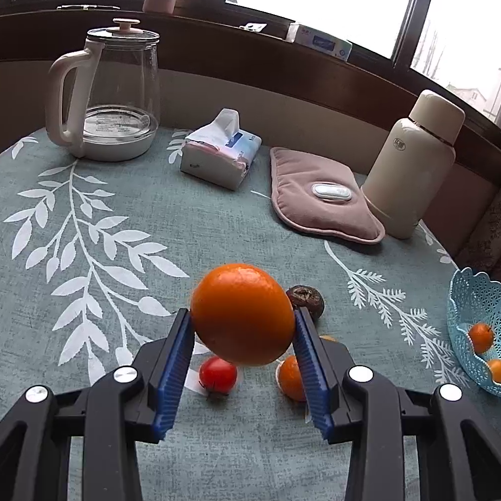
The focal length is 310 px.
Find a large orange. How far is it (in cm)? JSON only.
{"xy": [241, 314], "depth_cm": 10.0}
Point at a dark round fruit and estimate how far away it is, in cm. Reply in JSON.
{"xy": [302, 296], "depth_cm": 27.8}
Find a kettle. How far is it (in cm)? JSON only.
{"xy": [114, 105], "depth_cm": 40.2}
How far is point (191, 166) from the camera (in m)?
0.431
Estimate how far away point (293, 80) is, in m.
0.574
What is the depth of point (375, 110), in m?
0.622
